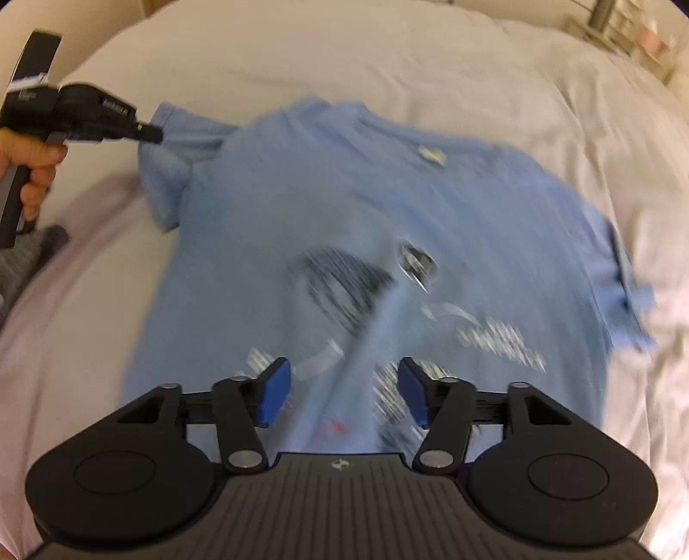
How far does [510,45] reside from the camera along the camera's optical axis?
1.687ft

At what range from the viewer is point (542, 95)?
1.331ft

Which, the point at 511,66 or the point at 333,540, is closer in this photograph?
the point at 333,540

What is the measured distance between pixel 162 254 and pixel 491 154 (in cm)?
35.5

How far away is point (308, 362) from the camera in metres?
0.20

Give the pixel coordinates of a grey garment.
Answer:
(26, 258)

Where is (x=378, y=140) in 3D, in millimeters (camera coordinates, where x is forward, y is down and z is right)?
(302, -158, 34)

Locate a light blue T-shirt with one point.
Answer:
(344, 206)

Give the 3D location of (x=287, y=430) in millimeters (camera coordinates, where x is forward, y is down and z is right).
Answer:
(169, 77, -33)

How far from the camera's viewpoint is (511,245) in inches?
10.41

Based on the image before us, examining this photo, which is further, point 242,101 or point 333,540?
point 242,101

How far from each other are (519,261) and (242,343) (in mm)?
241

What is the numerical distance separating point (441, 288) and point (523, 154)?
0.23 metres

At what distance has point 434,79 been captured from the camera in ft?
1.29

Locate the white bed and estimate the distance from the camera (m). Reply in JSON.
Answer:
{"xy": [387, 56], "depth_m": 0.414}

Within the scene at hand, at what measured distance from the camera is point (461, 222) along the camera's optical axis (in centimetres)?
27.0

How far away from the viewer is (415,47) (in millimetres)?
443

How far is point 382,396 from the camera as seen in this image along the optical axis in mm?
196

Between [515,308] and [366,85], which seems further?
[366,85]

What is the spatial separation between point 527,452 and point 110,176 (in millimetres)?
375
